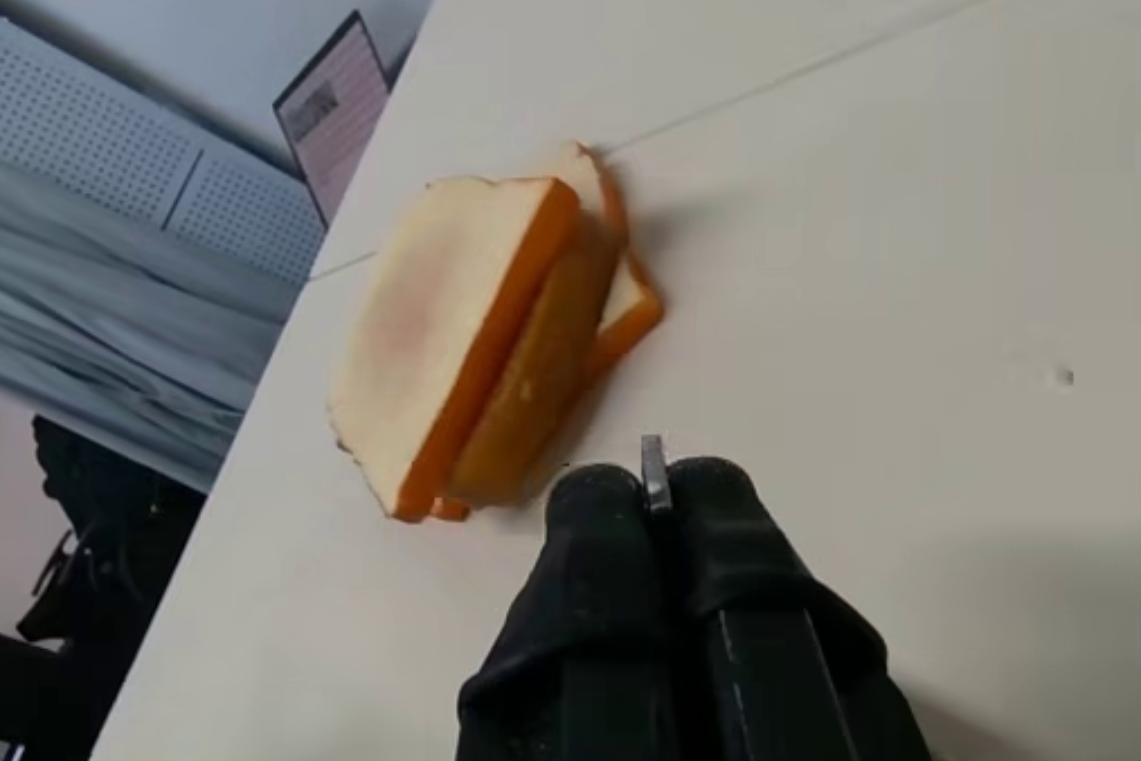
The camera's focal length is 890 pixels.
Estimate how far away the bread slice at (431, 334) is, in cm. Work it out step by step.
Actual size ≈ 10.2 cm
Edge pixels: (360, 465), (516, 180)
Size in pixels = √((516 − 360)² + (465 − 180)²) = 325 px
Depth = focal length × actual size / size in pixels = 890 × 10.2 / 325 = 27.9 cm
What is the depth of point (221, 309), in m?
1.27
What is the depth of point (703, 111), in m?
0.28
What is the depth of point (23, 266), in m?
1.18
